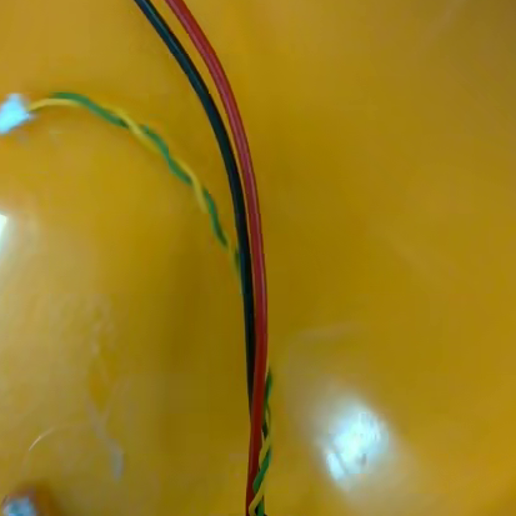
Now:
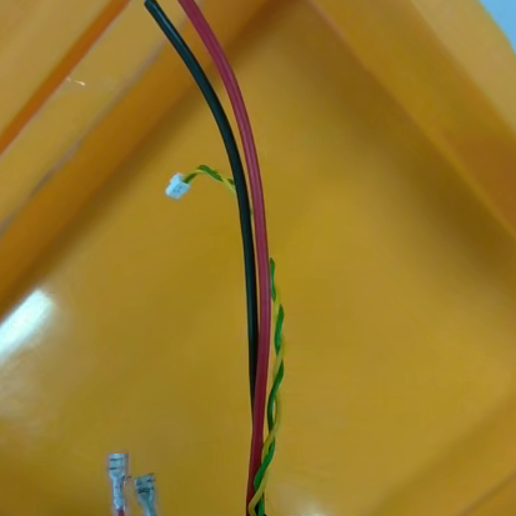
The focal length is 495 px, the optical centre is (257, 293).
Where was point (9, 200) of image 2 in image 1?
out of view
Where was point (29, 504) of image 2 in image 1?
out of view
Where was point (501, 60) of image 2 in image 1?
out of view
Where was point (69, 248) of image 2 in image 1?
out of view
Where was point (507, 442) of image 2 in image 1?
out of view
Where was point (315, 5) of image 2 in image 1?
out of view
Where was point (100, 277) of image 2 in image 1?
out of view
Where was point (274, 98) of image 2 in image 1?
out of view
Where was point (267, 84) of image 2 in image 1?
out of view
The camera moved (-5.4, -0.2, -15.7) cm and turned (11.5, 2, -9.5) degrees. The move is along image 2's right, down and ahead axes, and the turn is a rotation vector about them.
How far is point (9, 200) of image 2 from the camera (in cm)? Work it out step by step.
Match in image 1: out of view, so can't triangulate
Estimated depth ≈ 16.7 cm
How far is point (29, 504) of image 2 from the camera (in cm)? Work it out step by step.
Match in image 1: out of view, so can't triangulate
Estimated depth ≈ 27.4 cm
